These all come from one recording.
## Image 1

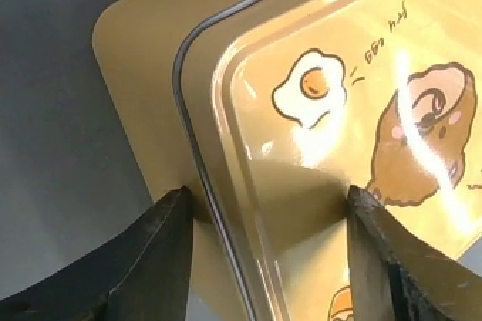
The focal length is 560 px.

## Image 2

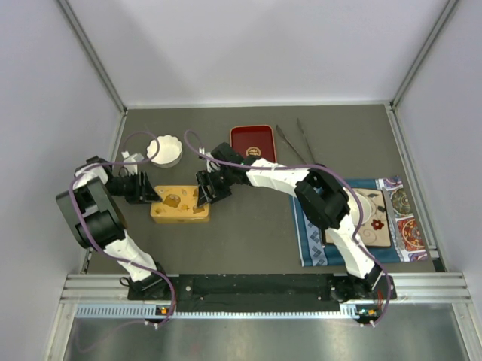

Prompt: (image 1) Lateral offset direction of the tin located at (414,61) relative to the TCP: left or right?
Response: right

